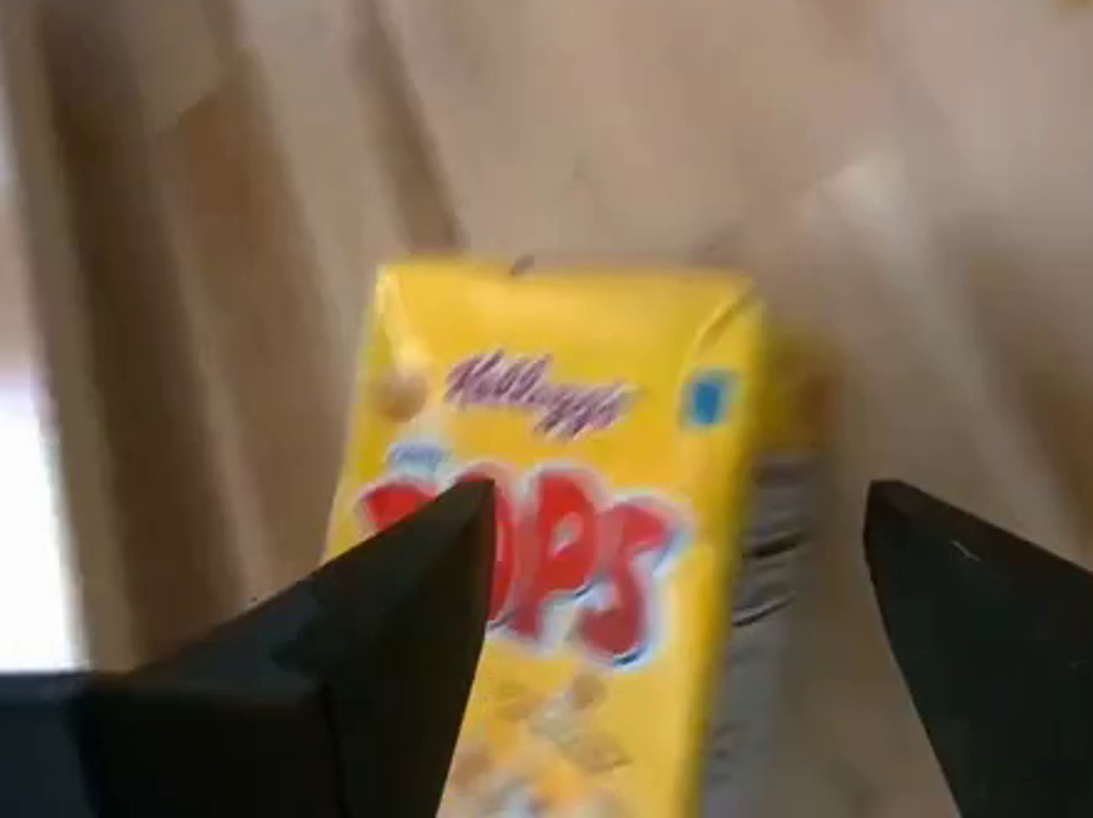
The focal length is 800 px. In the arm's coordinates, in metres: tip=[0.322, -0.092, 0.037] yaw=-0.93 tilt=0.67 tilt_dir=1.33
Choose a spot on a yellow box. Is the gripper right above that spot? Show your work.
Yellow box: pixel (552, 544)
Going straight down, the gripper lands at: (712, 518)
Offset right in the picture ≈ -0.026 m
Offset up in the picture ≈ -0.004 m
Picture right, in the arm's axes = (cos(yaw), sin(yaw)) = (cos(-0.93), sin(-0.93)) = (0.598, -0.802)
Picture up, in the arm's axes = (-sin(yaw), cos(yaw)) = (0.802, 0.598)
Move = offset right * picture right + offset up * picture up = -0.026 * (0.598, -0.802) + (-0.004) * (0.802, 0.598) = (-0.019, 0.018) m
Goal = tip + move = (0.322, -0.092) + (-0.019, 0.018) = (0.303, -0.074) m
Length of the move = sqrt((-0.019)^2 + 0.018^2) = 0.026 m
Lined up (within 0.02 m)? 0.026 >= 0.02, so no
